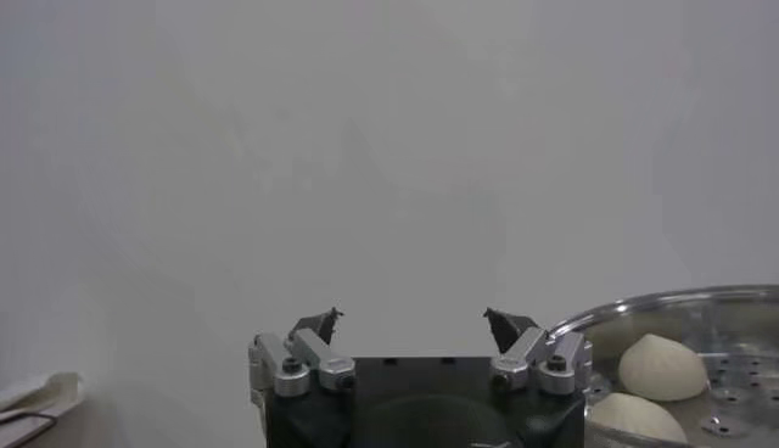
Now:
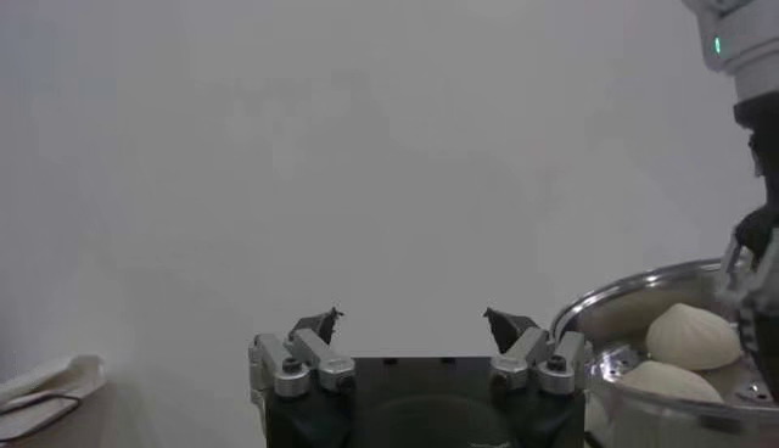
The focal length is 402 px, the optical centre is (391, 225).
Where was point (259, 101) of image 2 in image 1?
[249, 123]
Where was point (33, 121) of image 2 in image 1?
[23, 136]
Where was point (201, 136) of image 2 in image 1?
[190, 156]
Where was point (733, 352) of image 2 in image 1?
[699, 383]
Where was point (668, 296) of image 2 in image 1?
[639, 326]
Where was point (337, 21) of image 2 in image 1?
[327, 48]
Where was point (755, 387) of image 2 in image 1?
[716, 420]
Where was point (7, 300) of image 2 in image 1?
out of view
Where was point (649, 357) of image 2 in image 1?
[619, 387]
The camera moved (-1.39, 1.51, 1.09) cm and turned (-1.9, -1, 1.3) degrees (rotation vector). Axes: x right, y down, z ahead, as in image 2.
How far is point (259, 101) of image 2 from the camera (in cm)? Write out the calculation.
Same point in image 1: (249, 123)
Lens distortion: small
With the camera's turn undone = (249, 123) rotated by (1.9, 1, -1.3) degrees = (253, 113)
Shift in y = 113 - 101 = 12 px
Pixels from centre = 113 - 225 = -112 px
Depth = (focal length · move down - pixels from centre · move ahead) / shift = (402 · 1.51 - (-112) · 1.09) / 12 = (607.02 - (-122.08)) / 12 = 729.1 / 12 = 60.8 cm
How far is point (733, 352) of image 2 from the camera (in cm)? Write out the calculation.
Same point in image 1: (699, 383)
Lens distortion: small
With the camera's turn undone = (699, 383) rotated by (1.9, 1, -1.3) degrees = (710, 363)
Shift in x = 710 - 733 = -23 px
Pixels from centre = 710 - 391 = 319 px
Depth = (focal length · move right - pixels from centre · move ahead) / shift = (402 · (-1.39) - 319 · 1.09) / (-23) = (-558.78 - 347.71) / (-23) = -906.49 / (-23) = 39.4 cm
